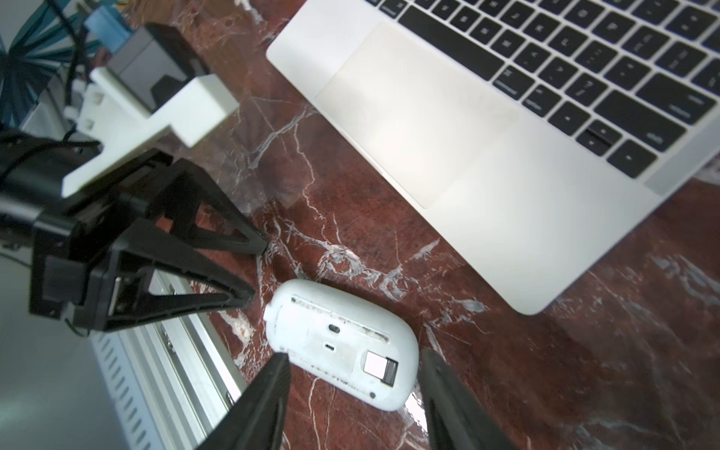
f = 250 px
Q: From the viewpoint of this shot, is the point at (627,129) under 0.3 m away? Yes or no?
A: Yes.
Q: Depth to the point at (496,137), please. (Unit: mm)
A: 167
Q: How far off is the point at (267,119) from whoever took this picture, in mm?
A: 251
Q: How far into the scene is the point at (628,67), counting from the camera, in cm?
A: 14.9
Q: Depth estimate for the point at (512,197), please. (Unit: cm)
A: 15.8
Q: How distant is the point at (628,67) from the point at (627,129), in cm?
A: 3.6
